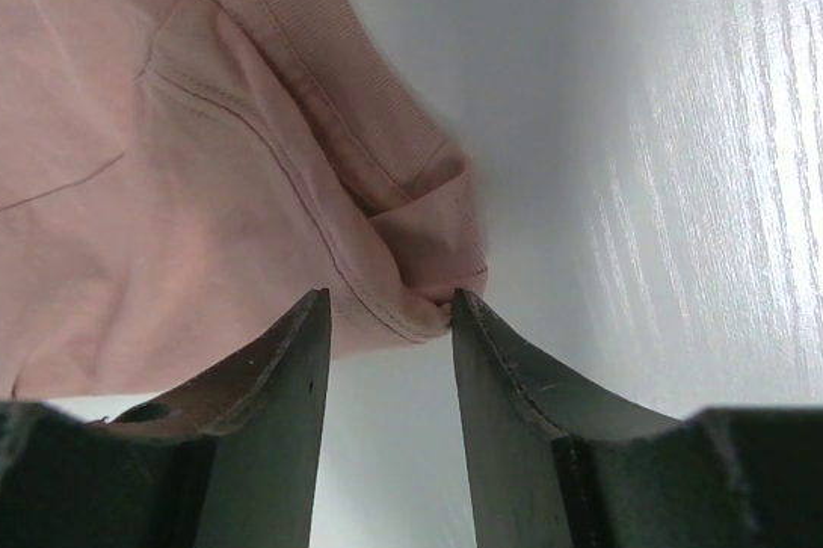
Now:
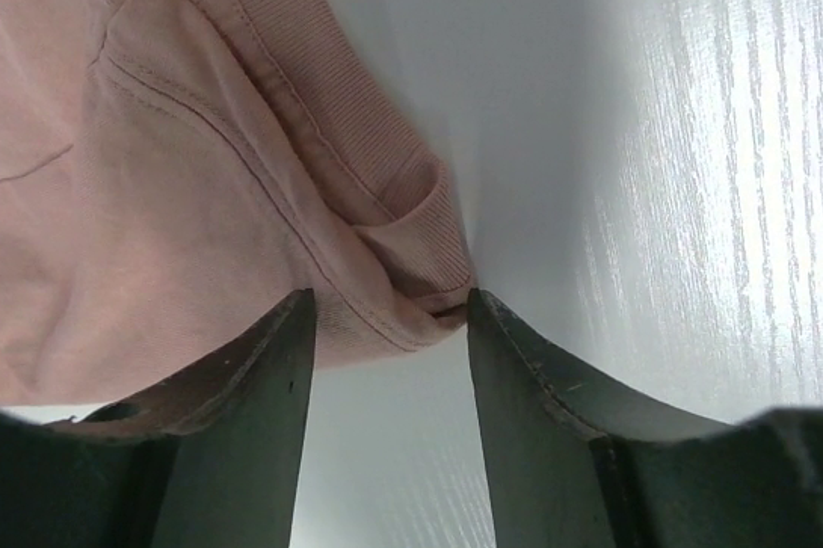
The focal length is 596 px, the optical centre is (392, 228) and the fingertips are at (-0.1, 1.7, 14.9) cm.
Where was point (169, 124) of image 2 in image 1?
[211, 126]
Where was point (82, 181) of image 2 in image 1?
[134, 184]
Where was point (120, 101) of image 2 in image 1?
[165, 108]
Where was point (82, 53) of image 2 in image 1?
[131, 67]
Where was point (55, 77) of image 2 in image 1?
[108, 90]
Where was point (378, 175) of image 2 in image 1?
[406, 171]
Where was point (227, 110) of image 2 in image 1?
[261, 112]
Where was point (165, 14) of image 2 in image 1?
[203, 27]
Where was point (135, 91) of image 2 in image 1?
[179, 98]
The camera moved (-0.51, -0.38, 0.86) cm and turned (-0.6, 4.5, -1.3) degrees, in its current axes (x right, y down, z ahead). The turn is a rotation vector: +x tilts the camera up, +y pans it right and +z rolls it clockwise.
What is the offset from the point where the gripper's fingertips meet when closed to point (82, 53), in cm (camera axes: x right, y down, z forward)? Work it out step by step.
In image 1: (131, 67)
Lens distortion: small
With the camera's turn undone = (131, 67) rotated by (0.6, -4.5, 1.3) degrees = (76, 47)
Shift in x = 76 − 82 = -6 px, too small to triangulate
Depth by eye ≈ 14.8 cm
Right of the camera = (x − centre x) × depth / focal length = (82 − 392) × 14.8 / 596 = -7.7 cm
Down from the camera = (y − centre y) × depth / focal length = (53 − 228) × 14.8 / 596 = -4.3 cm
Offset = (right, down, depth) − fingertips = (-7.7, -4.3, 14.8) − (-0.1, 1.7, 14.9) = (-7.6, -6.0, -0.1) cm
Is that point where the fingertips would close? no
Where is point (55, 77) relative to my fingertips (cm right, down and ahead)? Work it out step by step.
In image 1: (108, 90)
Lens distortion: small
With the camera's turn undone = (108, 90) rotated by (0.6, -4.5, 1.3) degrees = (51, 70)
Shift in y = 70 − 77 = -7 px, too small to triangulate
Depth by eye ≈ 15.5 cm
Right of the camera = (x − centre x) × depth / focal length = (55 − 392) × 15.5 / 596 = -8.8 cm
Down from the camera = (y − centre y) × depth / focal length = (77 − 228) × 15.5 / 596 = -3.9 cm
Offset = (right, down, depth) − fingertips = (-8.8, -3.9, 15.5) − (-0.1, 1.7, 14.9) = (-8.7, -5.6, 0.6) cm
Is that point where the fingertips would close? no
